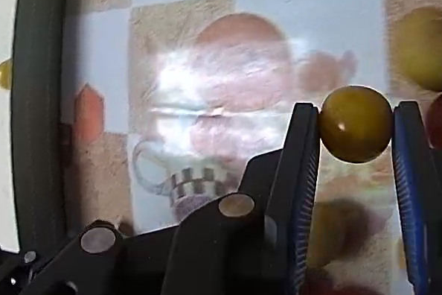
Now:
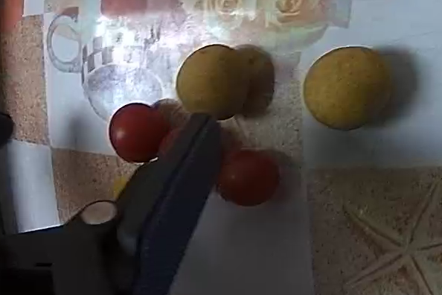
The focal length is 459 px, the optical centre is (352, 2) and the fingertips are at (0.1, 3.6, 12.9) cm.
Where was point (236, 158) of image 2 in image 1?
out of view
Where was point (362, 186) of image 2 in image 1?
out of view
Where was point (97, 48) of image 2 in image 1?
[186, 179]
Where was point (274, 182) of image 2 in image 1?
out of view
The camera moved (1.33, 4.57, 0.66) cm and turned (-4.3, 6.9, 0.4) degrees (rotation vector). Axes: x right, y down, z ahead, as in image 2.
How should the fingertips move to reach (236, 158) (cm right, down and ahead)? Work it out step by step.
In image 1: out of view, so can't triangulate
Depth ≈ 13.9 cm
Right of the camera ≈ -3.8 cm
Down from the camera ≈ 5.0 cm
From the fingertips = (right, down, depth) - fingertips = (-3.8, 5.0, 13.9) - (0.1, 3.6, 12.9) = (-3.9, 1.4, 1.0) cm
Would the fingertips close on that exact spot? maybe
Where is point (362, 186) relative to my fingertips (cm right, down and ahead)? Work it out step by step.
In image 1: out of view, so can't triangulate
Depth ≈ 14.2 cm
Right of the camera ≈ 0.3 cm
Down from the camera ≈ 6.0 cm
From the fingertips = (right, down, depth) - fingertips = (0.3, 6.0, 14.2) - (0.1, 3.6, 12.9) = (0.2, 2.4, 1.3) cm
Would the fingertips close on that exact spot? no
